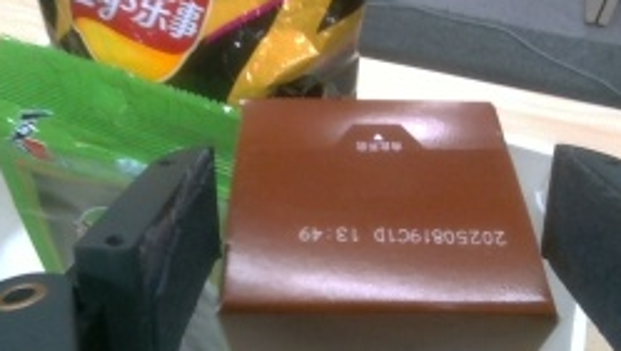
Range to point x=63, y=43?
211 mm.
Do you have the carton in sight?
Yes.
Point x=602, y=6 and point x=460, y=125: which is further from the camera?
Point x=602, y=6.
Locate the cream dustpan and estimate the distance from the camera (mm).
No cream dustpan in this image.
